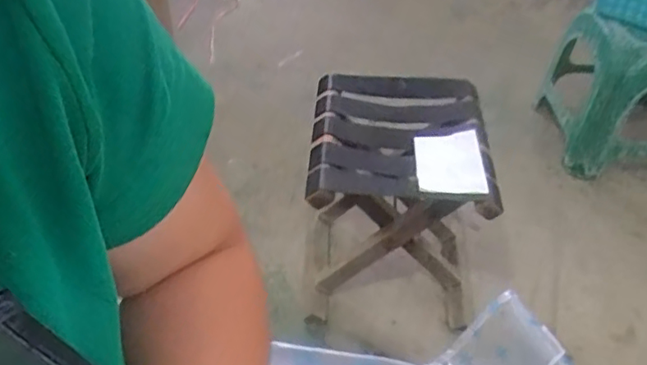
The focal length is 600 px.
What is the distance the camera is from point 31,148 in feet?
0.61

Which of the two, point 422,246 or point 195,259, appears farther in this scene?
point 422,246

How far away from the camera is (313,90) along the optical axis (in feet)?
5.48

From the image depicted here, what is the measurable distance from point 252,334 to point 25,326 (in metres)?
0.17

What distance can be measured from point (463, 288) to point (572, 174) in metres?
0.41

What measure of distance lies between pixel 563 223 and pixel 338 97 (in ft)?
1.90

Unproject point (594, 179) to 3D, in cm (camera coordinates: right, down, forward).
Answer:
(55.9, -0.6, 123.5)

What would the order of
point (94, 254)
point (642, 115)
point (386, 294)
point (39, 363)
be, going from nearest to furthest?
point (39, 363) < point (94, 254) < point (386, 294) < point (642, 115)

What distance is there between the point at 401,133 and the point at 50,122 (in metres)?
0.77

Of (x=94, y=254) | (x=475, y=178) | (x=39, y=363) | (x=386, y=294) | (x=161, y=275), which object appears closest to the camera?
(x=39, y=363)

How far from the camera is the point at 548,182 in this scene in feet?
4.21

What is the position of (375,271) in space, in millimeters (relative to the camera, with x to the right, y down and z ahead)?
(91, 155, 1046)

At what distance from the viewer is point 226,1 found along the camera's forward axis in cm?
214.7

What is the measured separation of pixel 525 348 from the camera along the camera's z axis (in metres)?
0.46

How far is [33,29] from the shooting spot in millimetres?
181

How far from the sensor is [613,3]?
1243 mm

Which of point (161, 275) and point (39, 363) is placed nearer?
point (39, 363)

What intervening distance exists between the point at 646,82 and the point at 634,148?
5.86 inches

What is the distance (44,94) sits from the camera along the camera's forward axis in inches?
7.33

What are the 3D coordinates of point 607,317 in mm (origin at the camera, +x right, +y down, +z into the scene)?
(480, 229, 1015)

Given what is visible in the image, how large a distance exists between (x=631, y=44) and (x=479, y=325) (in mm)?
926

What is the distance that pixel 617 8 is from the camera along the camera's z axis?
4.065 feet

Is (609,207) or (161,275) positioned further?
(609,207)
